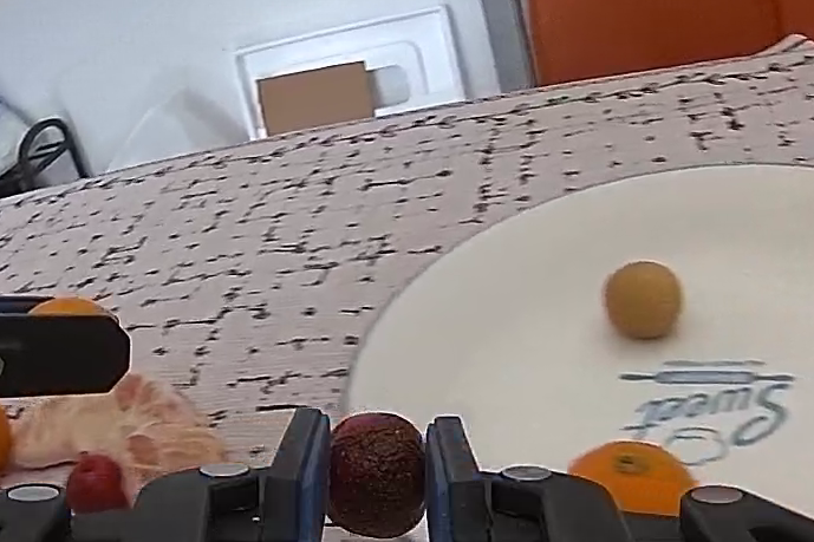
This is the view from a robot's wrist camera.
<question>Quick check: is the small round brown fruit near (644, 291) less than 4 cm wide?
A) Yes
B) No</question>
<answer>A</answer>
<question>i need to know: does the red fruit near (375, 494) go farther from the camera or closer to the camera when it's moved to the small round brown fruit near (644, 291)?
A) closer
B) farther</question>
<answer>B</answer>
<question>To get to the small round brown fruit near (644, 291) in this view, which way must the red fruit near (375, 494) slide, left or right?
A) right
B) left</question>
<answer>A</answer>
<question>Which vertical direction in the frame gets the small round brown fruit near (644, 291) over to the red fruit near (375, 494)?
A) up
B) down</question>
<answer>B</answer>
